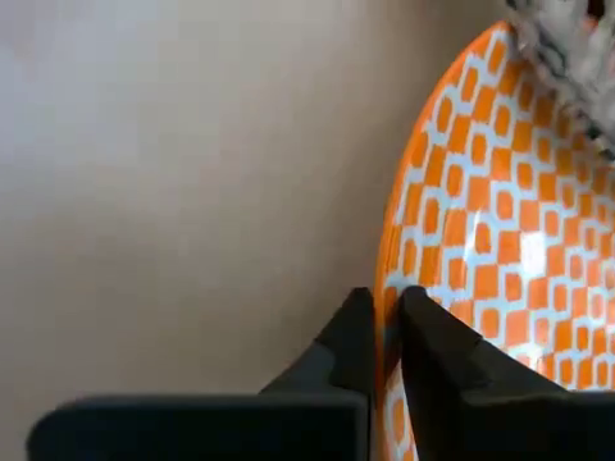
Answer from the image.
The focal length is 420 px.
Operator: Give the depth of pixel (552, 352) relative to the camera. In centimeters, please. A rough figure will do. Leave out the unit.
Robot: 16
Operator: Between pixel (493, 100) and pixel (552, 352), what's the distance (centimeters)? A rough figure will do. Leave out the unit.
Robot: 10
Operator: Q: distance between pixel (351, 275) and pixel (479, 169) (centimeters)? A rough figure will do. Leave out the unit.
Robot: 6
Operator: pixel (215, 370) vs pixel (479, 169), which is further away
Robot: pixel (479, 169)
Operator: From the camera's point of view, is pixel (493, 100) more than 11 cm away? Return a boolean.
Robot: true
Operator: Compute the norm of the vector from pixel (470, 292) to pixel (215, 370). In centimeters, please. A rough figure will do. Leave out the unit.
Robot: 8
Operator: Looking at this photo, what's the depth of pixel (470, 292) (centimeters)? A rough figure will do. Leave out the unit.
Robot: 13
